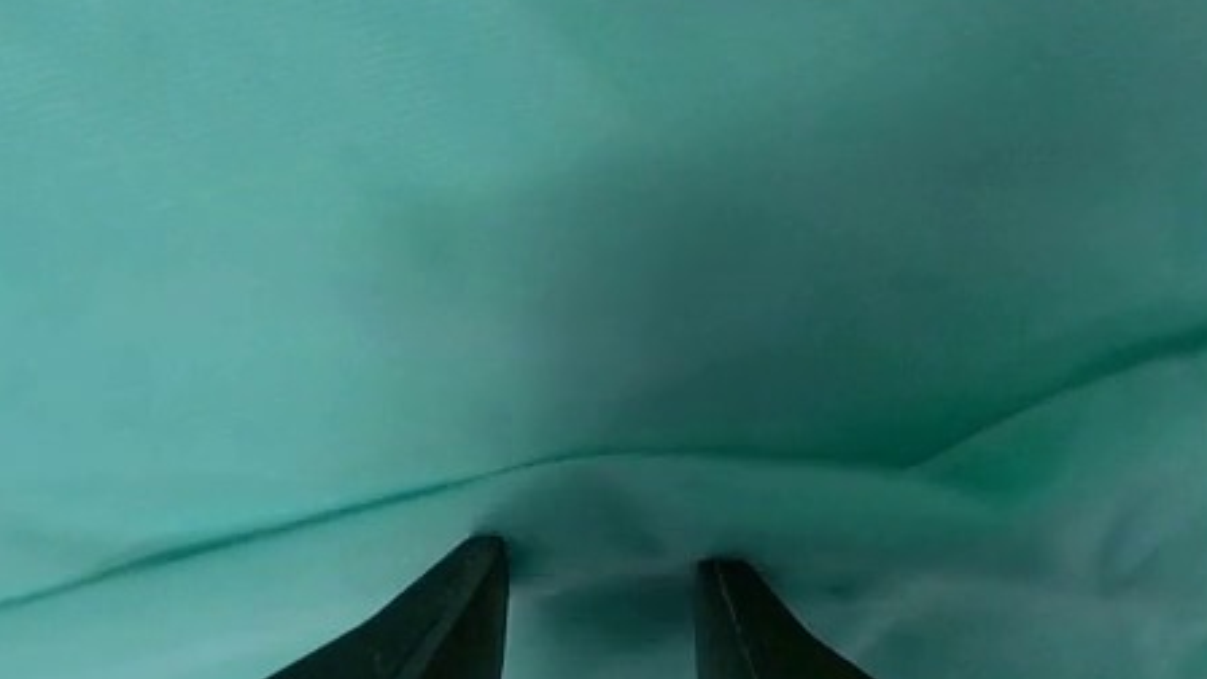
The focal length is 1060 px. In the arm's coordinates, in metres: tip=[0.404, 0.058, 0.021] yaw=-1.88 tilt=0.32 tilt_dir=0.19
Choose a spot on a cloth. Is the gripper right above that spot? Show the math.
Cloth: at (588, 122)
Going straight down, the gripper lands at: (603, 557)
Gap right in the picture ≈ -0.001 m
Gap up in the picture ≈ 0.063 m
Picture right, in the arm's axes = (cos(yaw), sin(yaw)) = (cos(-1.88), sin(-1.88)) = (-0.304, -0.953)
Picture up, in the arm's axes = (-sin(yaw), cos(yaw)) = (0.953, -0.304)
Move = gap right × picture right + gap up × picture up = -0.001 × (-0.304, -0.953) + 0.063 × (0.953, -0.304) = (0.060, -0.018) m
New position = tip + move = (0.404, 0.058) + (0.060, -0.018) = (0.464, 0.040) m
Distance to move = √(0.060² + (-0.018)²) = 0.063 m
Lined up (within 0.02 m)? 0.063 ≥ 0.02, so no
